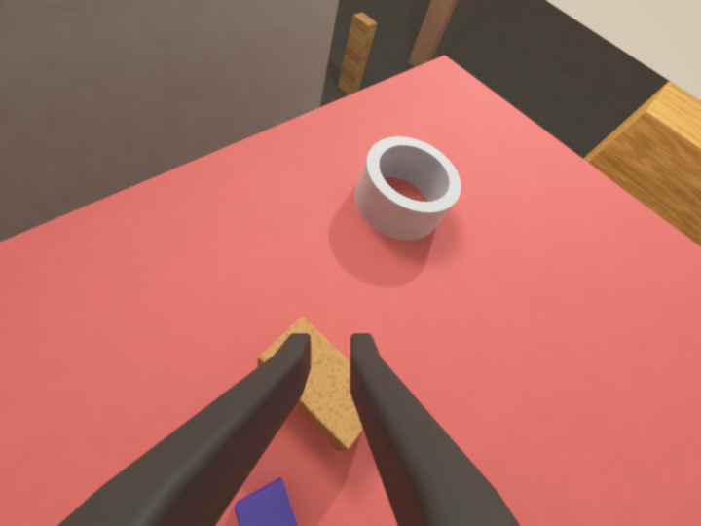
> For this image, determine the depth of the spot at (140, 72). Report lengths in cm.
Around 49.4cm.
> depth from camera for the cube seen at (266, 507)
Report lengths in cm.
Around 19.1cm.
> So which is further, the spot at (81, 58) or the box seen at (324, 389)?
The spot at (81, 58).
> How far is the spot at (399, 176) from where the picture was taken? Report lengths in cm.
Around 39.0cm.
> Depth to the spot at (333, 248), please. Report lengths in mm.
Around 322mm.
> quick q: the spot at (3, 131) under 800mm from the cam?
Yes.
